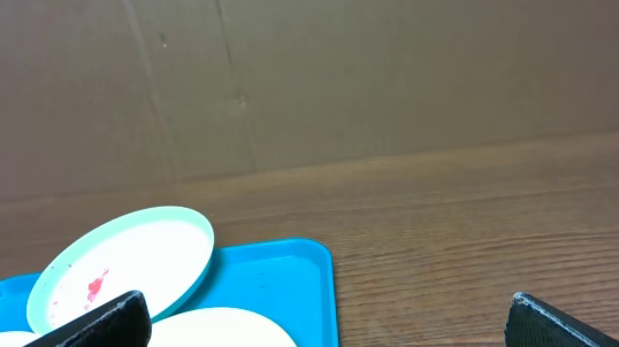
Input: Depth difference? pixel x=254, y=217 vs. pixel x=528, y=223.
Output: 11.9 cm.
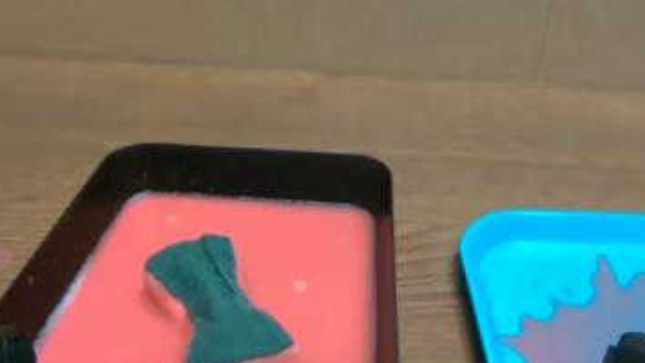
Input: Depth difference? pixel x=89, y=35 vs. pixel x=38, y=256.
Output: 32.5 cm.
